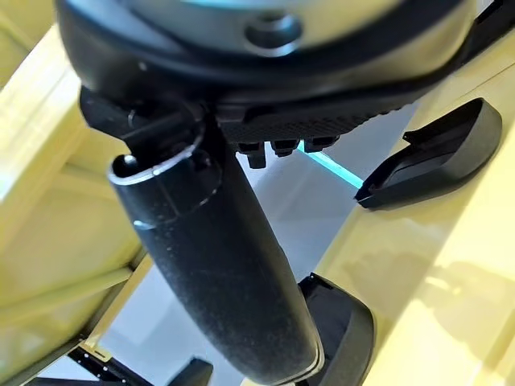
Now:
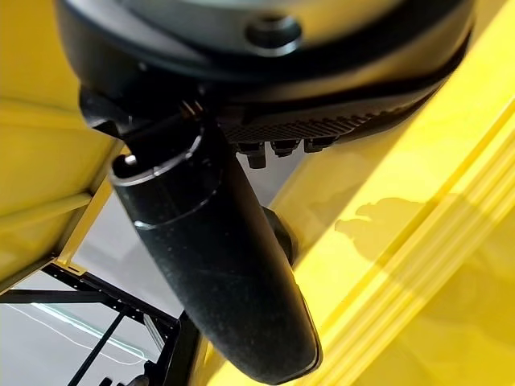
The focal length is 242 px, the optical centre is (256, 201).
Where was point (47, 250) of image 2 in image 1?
[76, 331]
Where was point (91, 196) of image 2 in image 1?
[132, 271]
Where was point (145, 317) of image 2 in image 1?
out of view
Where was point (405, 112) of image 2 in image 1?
[468, 178]
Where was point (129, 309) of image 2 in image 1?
out of view
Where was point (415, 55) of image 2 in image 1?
on the gripper
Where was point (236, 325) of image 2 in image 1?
on the gripper
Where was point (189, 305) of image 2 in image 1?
on the gripper
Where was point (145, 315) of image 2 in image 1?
out of view
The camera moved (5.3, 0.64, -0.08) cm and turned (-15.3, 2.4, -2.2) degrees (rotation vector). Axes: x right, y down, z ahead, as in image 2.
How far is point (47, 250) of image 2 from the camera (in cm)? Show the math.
In image 1: (76, 331)
Lens distortion: small
Corrected for the turn = (76, 331) rotated by (15.3, -2.4, 2.2) degrees = (75, 253)
Parallax in x = 75 − 47 = 28 px
Pixels from centre = 75 − 256 = -181 px
Depth = (focal length × move right − pixels from centre × move ahead) / parallax = (242 × 5.3 − (-181) × (-0.08)) / 28 = (1282.6 − 14.48) / 28 = 1268.12 / 28 = 45.3 cm
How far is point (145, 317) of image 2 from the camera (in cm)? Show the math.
In image 1: out of view, so can't triangulate
Depth by eye ≈ 59.1 cm
